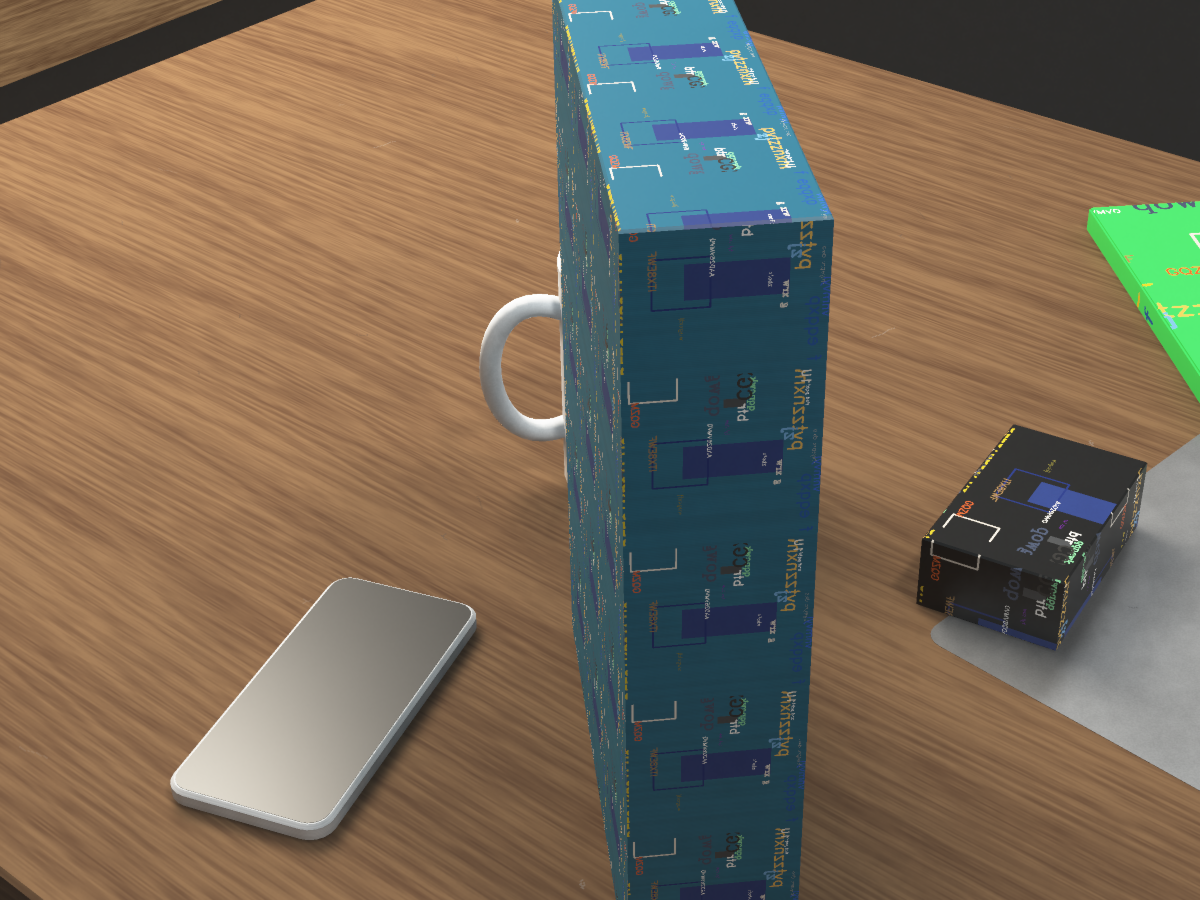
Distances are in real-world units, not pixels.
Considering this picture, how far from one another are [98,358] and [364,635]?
28.8cm

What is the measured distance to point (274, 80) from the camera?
1.32 meters

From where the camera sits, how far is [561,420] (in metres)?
0.91

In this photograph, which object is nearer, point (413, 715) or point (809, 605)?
point (809, 605)

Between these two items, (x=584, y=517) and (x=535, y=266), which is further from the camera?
(x=535, y=266)

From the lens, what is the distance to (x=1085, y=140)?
1221 mm

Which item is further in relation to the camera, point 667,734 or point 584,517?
point 584,517

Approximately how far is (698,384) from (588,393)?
0.375 ft

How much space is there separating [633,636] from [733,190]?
13.9cm

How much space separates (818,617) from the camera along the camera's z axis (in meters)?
0.84

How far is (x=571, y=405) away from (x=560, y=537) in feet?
0.52

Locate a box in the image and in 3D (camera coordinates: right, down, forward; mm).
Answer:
(1031, 535), at (178, 35, 824)

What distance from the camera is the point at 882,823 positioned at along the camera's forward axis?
737 mm

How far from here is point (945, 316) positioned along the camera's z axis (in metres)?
1.05

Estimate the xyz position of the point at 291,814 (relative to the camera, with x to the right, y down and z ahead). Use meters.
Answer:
(-0.113, 0.134, 0.735)

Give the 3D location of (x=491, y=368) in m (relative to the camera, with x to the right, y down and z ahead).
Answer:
(-0.048, -0.036, 0.888)

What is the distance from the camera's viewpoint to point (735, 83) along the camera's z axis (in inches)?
23.42

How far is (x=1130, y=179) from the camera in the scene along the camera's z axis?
1.18 meters
